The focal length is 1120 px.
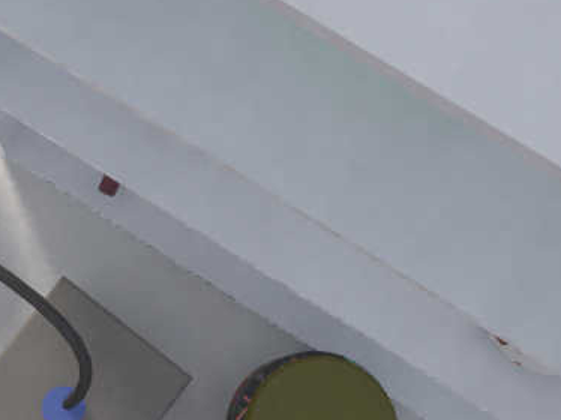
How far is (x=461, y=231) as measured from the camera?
1.282 ft

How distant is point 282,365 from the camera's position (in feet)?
2.035

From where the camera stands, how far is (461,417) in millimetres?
706

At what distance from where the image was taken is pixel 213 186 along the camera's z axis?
547 mm

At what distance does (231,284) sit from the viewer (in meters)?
0.703

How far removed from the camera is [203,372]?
2.293 ft

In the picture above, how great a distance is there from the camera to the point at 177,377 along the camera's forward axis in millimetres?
596

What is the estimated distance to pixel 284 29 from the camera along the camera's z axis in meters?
0.395
